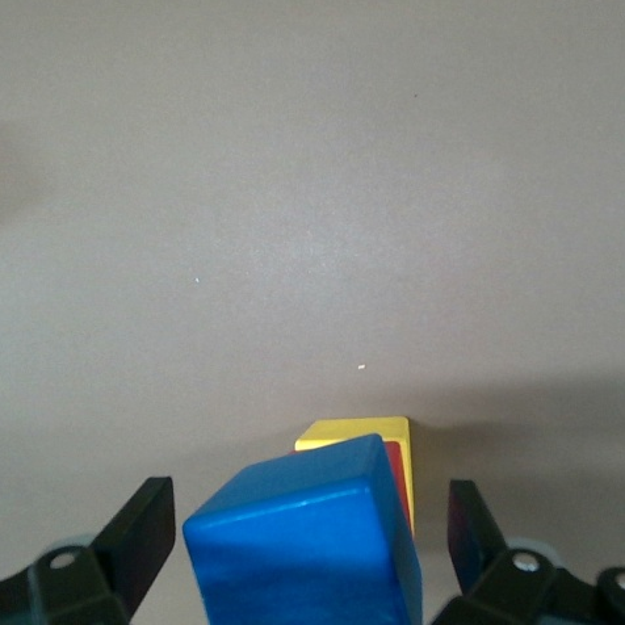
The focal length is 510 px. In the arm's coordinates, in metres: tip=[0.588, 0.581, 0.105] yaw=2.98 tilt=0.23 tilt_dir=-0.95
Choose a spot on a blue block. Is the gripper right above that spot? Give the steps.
Blue block: pixel (301, 552)
Spot straight below the gripper: (316, 496)
Offset right in the picture: about 0.005 m (measured parallel to the ground, though from here the point appears left of the landing spot)
Offset up in the picture: about -0.001 m
Picture right, in the arm's axes = (cos(yaw), sin(yaw)) = (cos(2.98), sin(2.98)) = (-0.987, 0.161)
Picture up, in the arm's axes = (-sin(yaw), cos(yaw)) = (-0.161, -0.987)
Move = offset right * picture right + offset up * picture up = 0.005 * (-0.987, 0.161) + (-0.001) * (-0.161, -0.987) = (-0.005, 0.002) m
New position = tip + move = (0.588, 0.581) + (-0.005, 0.002) = (0.583, 0.583) m
Distance to move = sqrt((-0.005)^2 + 0.002^2) = 0.005 m
Lined up (within 0.02 m)? 0.005 < 0.02, so yes
